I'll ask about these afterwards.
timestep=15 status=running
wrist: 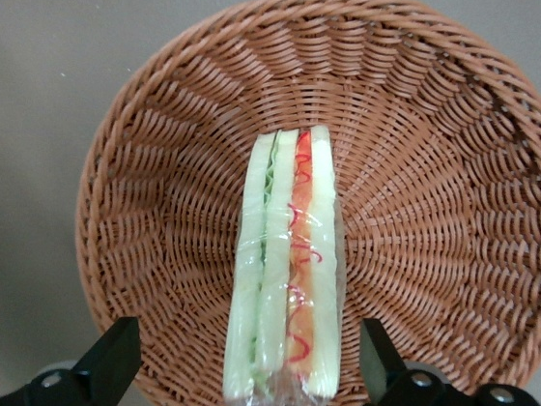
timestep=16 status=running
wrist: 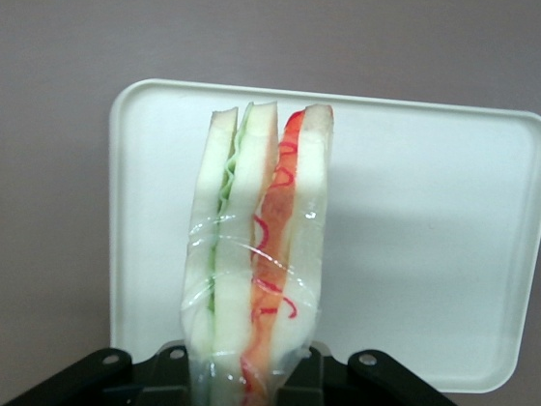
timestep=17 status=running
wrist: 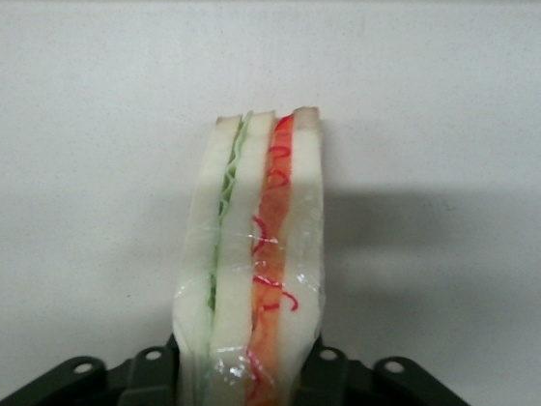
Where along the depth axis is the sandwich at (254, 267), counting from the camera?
roughly 4.8in

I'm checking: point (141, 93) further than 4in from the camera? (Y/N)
Y

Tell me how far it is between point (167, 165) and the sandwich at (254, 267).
roughly 3.5in

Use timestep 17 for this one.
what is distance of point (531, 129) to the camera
roughly 7.1in

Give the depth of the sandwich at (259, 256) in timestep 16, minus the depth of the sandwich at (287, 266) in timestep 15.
-2.1in

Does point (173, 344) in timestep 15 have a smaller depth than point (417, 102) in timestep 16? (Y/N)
Y

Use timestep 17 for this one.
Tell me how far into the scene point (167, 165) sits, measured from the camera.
roughly 7.4in

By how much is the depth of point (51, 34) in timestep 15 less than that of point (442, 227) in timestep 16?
2.8in

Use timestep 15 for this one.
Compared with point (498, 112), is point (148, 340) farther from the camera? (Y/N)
Y

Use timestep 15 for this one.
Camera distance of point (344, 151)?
roughly 9.6in

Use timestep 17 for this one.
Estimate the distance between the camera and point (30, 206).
roughly 7.5in

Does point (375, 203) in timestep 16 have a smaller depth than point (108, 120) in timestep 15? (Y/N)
N

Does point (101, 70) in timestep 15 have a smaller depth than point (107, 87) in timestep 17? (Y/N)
N

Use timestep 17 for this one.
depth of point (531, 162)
roughly 7.2in

